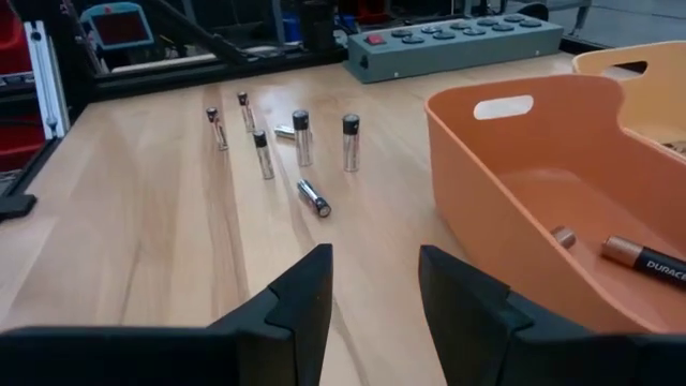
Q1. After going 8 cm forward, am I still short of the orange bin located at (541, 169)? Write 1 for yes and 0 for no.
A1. 1

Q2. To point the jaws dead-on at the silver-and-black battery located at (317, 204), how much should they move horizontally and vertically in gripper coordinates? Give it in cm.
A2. It's 3.1 cm to the left and 4.2 cm down in the gripper's frame.

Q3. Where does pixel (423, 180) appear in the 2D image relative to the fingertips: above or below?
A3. Pixel (423, 180) appears above the fingertips in the 2D image.

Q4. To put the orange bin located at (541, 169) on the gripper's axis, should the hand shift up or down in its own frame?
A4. In the end effector's frame, pointing straight at the orange bin located at (541, 169) requires the gripper to move down.

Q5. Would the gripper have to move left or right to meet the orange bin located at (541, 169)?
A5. Right, as far as I can tell.

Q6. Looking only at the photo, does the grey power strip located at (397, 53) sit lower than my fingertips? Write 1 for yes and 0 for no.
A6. 0.

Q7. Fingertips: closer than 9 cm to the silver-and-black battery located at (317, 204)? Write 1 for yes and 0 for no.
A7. 0

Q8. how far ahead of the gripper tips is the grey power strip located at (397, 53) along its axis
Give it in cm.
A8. Something like 41.2 cm.

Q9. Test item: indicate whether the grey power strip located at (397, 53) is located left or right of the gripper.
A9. Right, that's it.

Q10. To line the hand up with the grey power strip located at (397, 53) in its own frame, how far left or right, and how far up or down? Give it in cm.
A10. To center the grey power strip located at (397, 53) on the tool axis, the gripper moves 5.9 cm to the right and 7.1 cm up.

